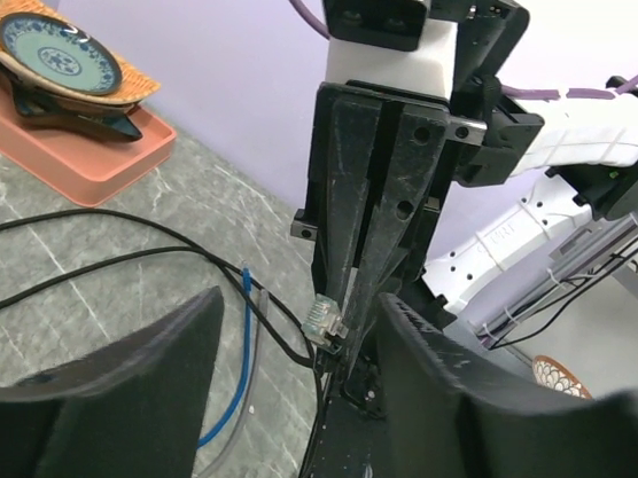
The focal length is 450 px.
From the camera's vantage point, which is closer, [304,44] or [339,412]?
[339,412]

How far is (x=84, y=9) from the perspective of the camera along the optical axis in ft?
2.591

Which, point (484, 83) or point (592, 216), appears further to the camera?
point (592, 216)

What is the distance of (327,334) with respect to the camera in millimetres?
193

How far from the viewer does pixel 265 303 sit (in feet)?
1.931

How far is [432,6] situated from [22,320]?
405 mm

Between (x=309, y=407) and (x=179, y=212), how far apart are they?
0.316 metres

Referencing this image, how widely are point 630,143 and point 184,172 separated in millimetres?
577

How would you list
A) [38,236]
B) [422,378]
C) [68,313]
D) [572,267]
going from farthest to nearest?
1. [572,267]
2. [38,236]
3. [68,313]
4. [422,378]

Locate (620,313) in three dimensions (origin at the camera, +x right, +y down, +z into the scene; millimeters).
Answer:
(566, 140, 838)

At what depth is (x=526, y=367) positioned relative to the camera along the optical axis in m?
0.887

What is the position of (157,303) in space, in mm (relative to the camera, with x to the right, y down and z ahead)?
(-176, 70, 488)

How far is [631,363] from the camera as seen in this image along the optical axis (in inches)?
34.16

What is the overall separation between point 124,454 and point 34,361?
0.363 meters

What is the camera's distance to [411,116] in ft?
0.628

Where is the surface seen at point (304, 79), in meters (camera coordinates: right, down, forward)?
(-0.025, -0.272, 0.771)

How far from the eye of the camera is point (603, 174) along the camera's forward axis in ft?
1.530

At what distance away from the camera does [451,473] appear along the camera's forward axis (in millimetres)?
67

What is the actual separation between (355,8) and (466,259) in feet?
1.333

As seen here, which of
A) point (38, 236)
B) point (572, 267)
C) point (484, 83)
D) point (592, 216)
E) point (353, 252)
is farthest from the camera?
point (572, 267)

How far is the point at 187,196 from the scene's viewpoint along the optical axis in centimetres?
66.2

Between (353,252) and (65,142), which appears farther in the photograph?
(65,142)

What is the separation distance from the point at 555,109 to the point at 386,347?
0.319 meters
